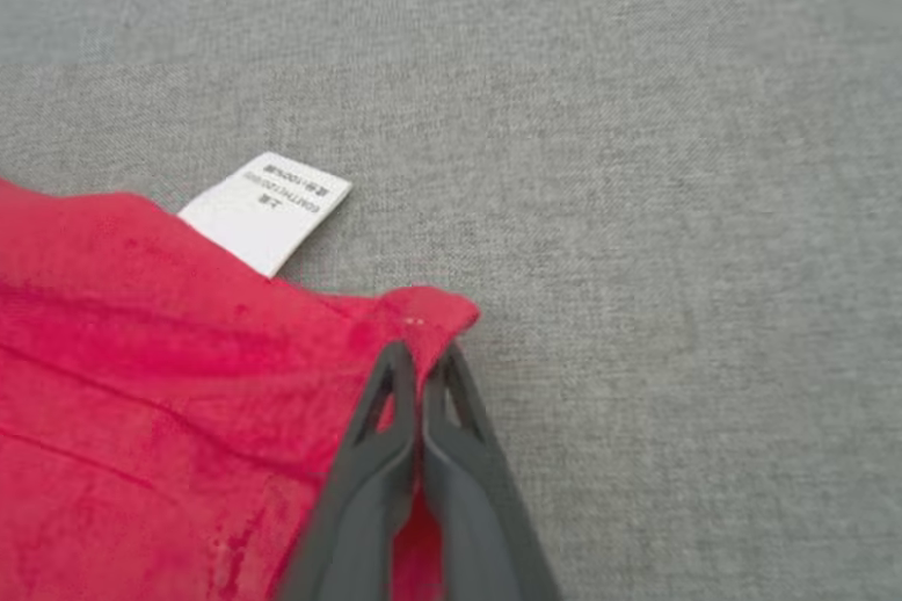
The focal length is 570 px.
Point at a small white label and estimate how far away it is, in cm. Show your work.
Location: (267, 207)
Opposite edges: (223, 247), (299, 163)
Size in pixels = sqrt((299 - 223)^2 + (247 - 163)^2) = 113 px
Real size: about 2.6 cm
Distance from the camera = focal length * real size / size in pixels = 570 * 2.6 / 113 = 13.1 cm
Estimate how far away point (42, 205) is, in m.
0.126
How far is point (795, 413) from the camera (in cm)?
10.0
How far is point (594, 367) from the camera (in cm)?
10.9
